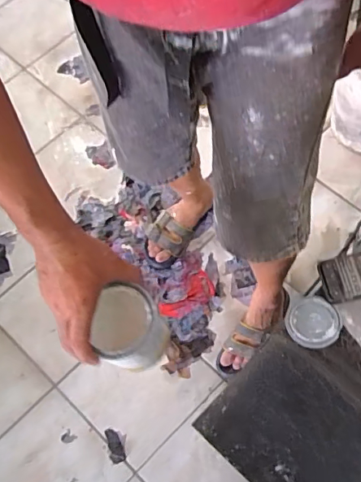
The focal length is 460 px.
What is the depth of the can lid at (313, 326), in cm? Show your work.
Endpoints: (284, 323), (342, 323)
Actual size: about 9.8 cm
Size in pixels = 342 - 284 = 58 px
Depth = focal length * actual size / size in pixels = 460 * 9.8 / 58 = 77.7 cm
